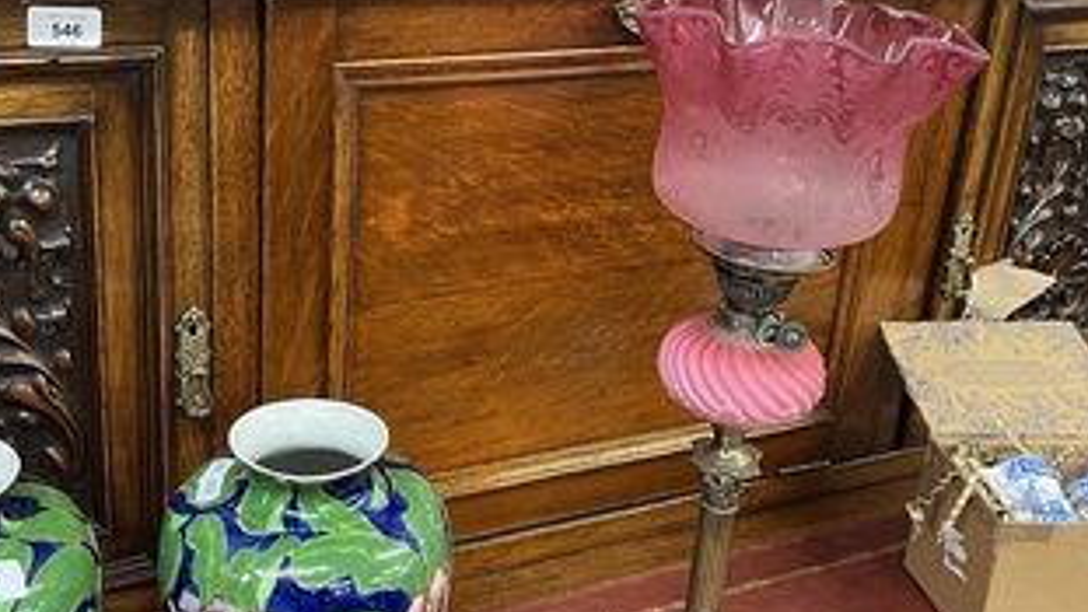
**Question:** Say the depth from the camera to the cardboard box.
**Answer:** Its depth is about 1.72 metres.

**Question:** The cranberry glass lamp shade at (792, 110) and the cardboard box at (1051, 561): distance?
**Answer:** It's about 0.53 metres.

